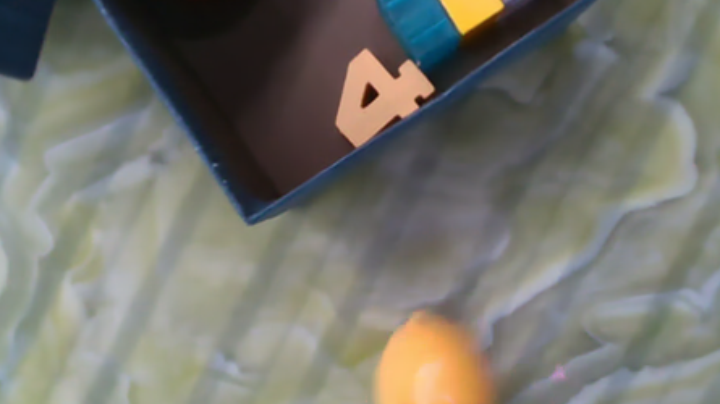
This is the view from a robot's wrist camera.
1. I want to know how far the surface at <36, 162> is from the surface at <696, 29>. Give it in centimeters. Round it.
About 28 centimeters, straight-line.
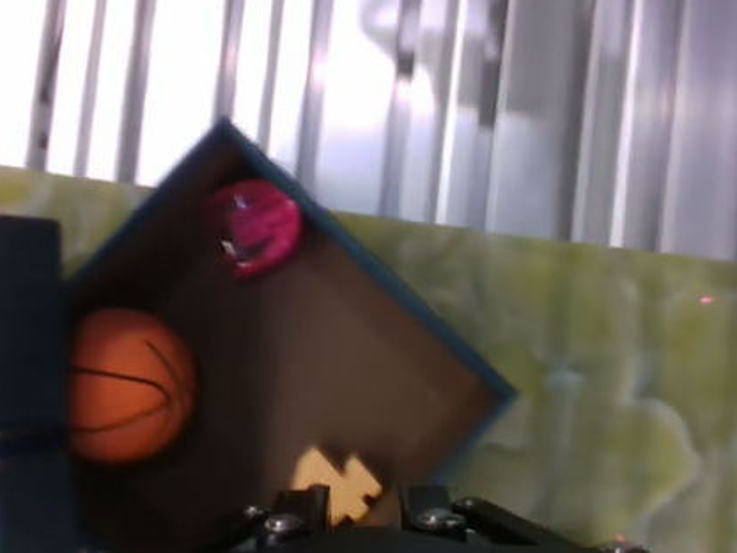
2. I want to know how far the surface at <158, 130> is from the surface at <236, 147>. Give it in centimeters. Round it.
About 7 centimeters, straight-line.
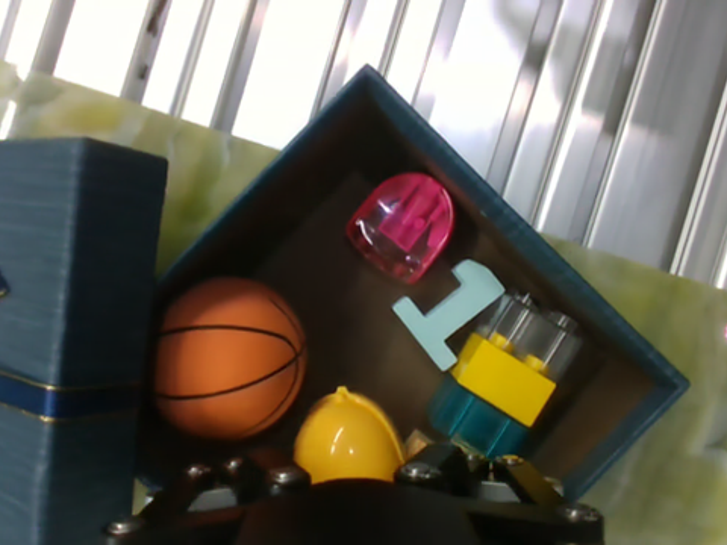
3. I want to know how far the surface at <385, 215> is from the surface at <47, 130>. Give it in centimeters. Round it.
About 15 centimeters, straight-line.
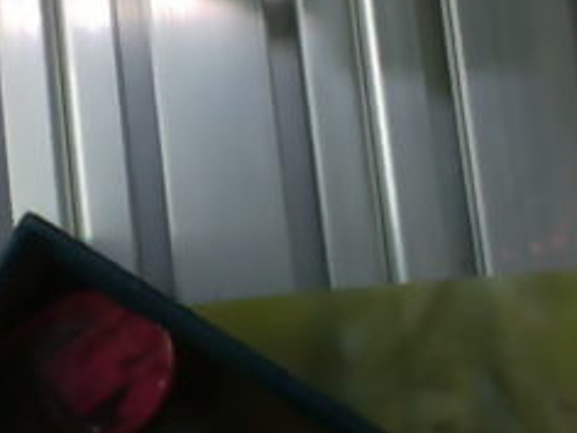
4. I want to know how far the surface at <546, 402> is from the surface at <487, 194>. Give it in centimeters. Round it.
About 5 centimeters, straight-line.
